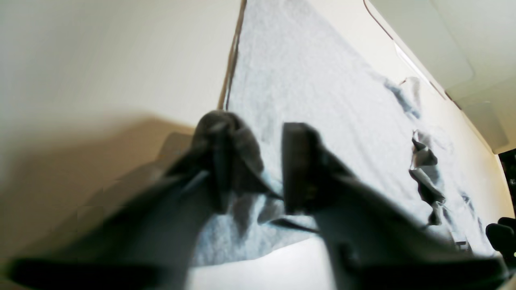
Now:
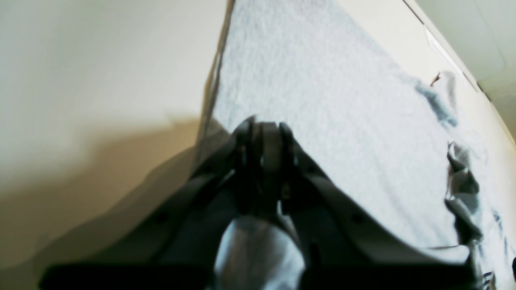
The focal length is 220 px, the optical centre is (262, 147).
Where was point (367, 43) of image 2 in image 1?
[344, 46]
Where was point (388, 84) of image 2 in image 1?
[361, 77]
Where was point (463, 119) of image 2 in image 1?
[428, 116]
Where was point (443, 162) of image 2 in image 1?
[408, 143]
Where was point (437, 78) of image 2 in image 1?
[404, 81]
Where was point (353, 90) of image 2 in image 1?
[333, 76]
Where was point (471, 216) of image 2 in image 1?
[434, 185]
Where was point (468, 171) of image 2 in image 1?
[428, 150]
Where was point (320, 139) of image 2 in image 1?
[307, 104]
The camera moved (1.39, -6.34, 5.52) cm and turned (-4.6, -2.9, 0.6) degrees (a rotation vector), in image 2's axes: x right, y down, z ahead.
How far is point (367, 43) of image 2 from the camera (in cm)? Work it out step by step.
Same point in image 1: (344, 46)
Lens distortion: small
With the camera's turn undone = (344, 46) rotated by (4.6, 2.9, -0.6) degrees = (360, 20)
Parallax in y = 20 - 43 = -23 px
Pixels from centre = 20 - 147 = -127 px
Depth = (focal length · move down - pixels from centre · move ahead) / parallax = (220 · (-6.34) - (-127) · 5.52) / (-23) = (-1394.8 - (-701.04)) / (-23) = -693.76 / (-23) = 30.2 cm
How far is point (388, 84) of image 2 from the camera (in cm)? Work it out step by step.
Same point in image 1: (361, 77)
Lens distortion: small
With the camera's turn undone = (361, 77) rotated by (4.6, 2.9, -0.6) degrees = (377, 54)
Parallax in y = 54 - 84 = -30 px
Pixels from centre = 54 - 147 = -93 px
Depth = (focal length · move down - pixels from centre · move ahead) / parallax = (220 · (-6.34) - (-93) · 5.52) / (-30) = (-1394.8 - (-513.36)) / (-30) = -881.44 / (-30) = 29.4 cm
